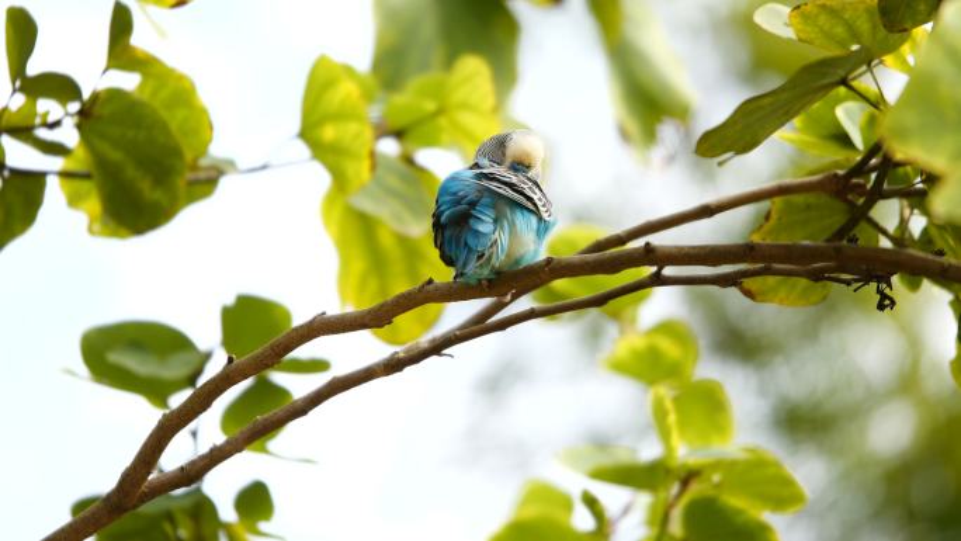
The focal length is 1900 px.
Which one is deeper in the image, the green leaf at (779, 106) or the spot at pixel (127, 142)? The spot at pixel (127, 142) sits farther back.
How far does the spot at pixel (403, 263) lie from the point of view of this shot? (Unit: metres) About 1.166 metres from the camera.
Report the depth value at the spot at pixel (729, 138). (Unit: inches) That's 31.1 inches.
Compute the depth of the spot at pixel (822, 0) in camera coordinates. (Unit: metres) Approximately 0.782 metres.
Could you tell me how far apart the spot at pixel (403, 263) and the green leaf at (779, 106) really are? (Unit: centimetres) ~42.7 centimetres
